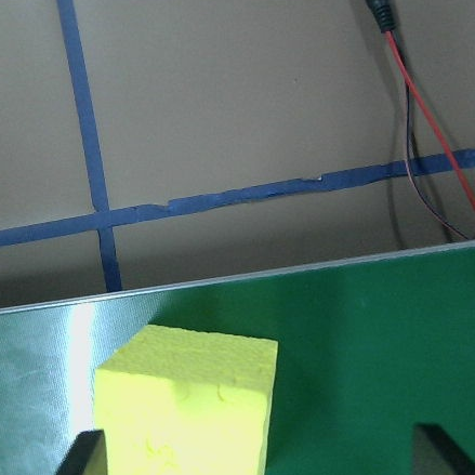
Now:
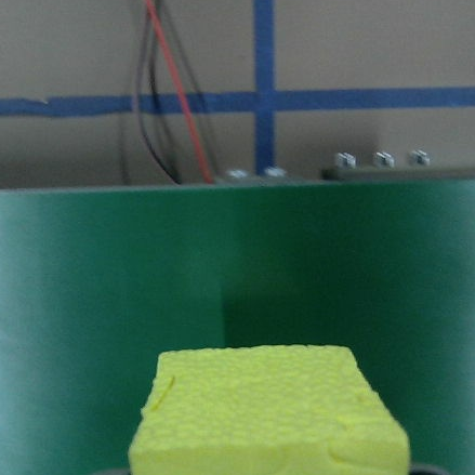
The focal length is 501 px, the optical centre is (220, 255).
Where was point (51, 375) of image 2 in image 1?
[399, 421]
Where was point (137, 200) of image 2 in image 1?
[470, 254]
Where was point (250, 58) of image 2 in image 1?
out of view
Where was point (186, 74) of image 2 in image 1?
[446, 136]
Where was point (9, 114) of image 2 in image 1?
[288, 194]
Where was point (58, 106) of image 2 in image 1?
[331, 181]
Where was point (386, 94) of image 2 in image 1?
out of view
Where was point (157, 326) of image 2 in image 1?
out of view
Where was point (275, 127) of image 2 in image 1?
out of view
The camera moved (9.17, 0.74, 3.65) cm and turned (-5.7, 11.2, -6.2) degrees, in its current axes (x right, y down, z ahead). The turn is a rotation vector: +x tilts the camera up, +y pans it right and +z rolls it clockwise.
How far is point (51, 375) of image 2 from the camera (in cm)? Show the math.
Same point in image 1: (399, 421)
Lens distortion: small
Corrected for the turn = (399, 421) rotated by (5.7, -11.2, 6.2) degrees = (277, 373)
Shift in x = 277 - 51 = 226 px
Pixels from centre = 277 - 220 = 57 px
Depth = (focal length * move right - pixels from centre * move ahead) / shift = (501 * 9.17 - 57 * 3.65) / 226 = (4594.17 - 208.05) / 226 = 4386.12 / 226 = 19.4 cm
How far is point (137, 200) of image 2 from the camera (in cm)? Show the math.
Same point in image 1: (470, 254)
Lens distortion: small
Corrected for the turn = (470, 254) rotated by (5.7, -11.2, 6.2) degrees = (359, 226)
Shift in x = 359 - 137 = 222 px
Pixels from centre = 359 - 220 = 139 px
Depth = (focal length * move right - pixels from centre * move ahead) / shift = (501 * 9.17 - 139 * 3.65) / 222 = (4594.17 - 507.35) / 222 = 4086.82 / 222 = 18.4 cm
